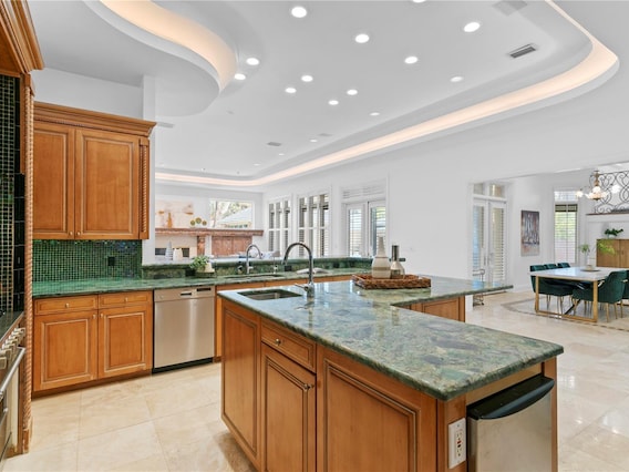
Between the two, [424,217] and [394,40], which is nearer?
[394,40]

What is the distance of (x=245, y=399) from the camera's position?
2.16 meters

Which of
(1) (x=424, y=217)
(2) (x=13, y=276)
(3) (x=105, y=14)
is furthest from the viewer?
(1) (x=424, y=217)

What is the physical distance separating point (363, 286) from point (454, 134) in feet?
14.1

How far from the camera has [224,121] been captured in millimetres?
6182

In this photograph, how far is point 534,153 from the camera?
5201 mm

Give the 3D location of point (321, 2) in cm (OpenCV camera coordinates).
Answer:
(6, -189, 305)

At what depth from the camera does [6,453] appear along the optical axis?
215cm

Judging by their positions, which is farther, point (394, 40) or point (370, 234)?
point (370, 234)

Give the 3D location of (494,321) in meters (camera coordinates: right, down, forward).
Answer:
(2.75, 1.31, 5.68)

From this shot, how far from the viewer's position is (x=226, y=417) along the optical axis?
2.44 metres

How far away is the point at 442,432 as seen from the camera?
3.56 feet

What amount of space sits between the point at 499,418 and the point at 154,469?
6.56 feet

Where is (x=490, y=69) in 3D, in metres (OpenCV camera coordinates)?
(2.00, -1.90, 4.23)

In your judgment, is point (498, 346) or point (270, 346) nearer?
point (498, 346)

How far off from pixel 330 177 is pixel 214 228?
4.09 meters

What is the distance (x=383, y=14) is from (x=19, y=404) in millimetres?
3859

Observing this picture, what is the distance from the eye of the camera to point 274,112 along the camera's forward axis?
18.9 ft

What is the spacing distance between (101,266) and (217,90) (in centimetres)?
228

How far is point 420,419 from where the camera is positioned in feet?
3.63

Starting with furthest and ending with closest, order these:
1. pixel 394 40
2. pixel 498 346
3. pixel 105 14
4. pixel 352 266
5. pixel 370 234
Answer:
pixel 370 234
pixel 352 266
pixel 394 40
pixel 105 14
pixel 498 346

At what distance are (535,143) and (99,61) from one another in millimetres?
5376

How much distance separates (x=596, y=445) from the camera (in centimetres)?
235
